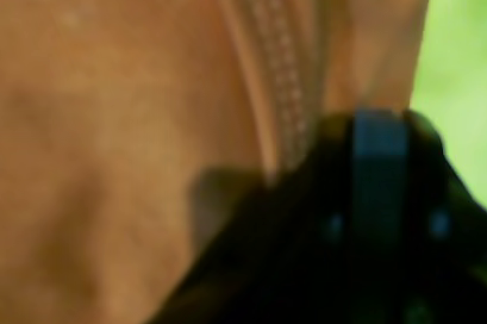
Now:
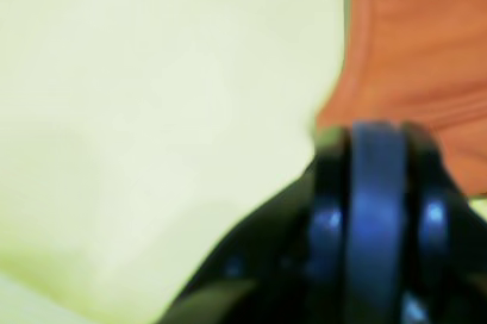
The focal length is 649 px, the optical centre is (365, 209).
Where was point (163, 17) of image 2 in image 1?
out of view
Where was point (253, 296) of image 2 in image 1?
on the gripper
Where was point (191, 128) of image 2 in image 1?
out of view
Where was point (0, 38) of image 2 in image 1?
out of view
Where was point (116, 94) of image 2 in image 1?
out of view
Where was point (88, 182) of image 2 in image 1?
out of view
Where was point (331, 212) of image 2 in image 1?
moved
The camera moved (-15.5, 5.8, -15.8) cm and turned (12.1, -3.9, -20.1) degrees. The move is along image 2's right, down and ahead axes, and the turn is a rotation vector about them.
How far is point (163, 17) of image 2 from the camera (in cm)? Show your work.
Same point in image 1: out of view, so can't triangulate
Estimated depth ≈ 22.5 cm
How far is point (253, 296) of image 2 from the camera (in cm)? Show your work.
Same point in image 1: it moves with the camera, so can't triangulate
Estimated depth ≈ 8.4 cm
